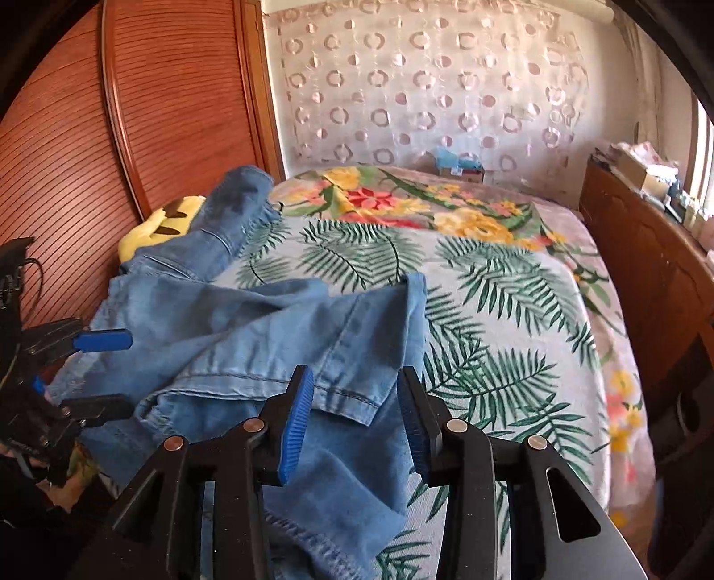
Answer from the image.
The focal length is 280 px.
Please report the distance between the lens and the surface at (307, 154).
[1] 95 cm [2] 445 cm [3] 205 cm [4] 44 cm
[3]
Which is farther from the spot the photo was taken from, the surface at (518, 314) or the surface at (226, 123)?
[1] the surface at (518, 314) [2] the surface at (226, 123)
[2]
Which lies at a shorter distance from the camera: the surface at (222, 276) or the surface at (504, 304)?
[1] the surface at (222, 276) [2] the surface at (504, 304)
[2]
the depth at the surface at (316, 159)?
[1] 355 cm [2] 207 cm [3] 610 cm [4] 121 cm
[2]
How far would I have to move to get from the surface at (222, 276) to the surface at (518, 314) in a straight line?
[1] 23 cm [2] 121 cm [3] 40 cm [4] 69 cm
[3]
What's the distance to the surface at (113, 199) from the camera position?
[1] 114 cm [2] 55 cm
[2]
